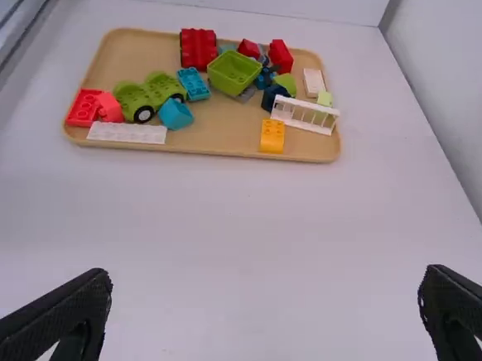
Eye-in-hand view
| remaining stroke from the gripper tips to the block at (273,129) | 14.3 in |
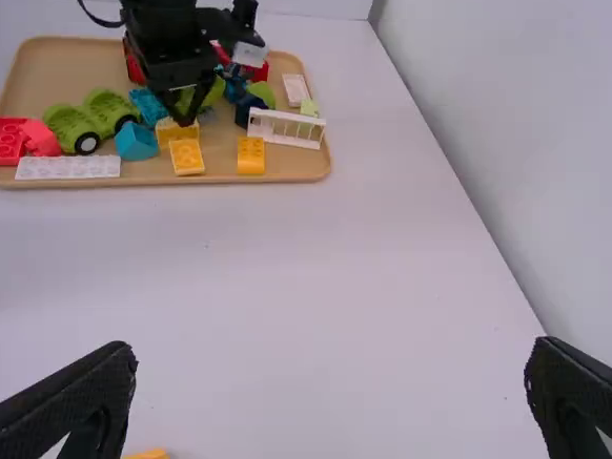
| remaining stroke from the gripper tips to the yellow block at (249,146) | 16.2 in |
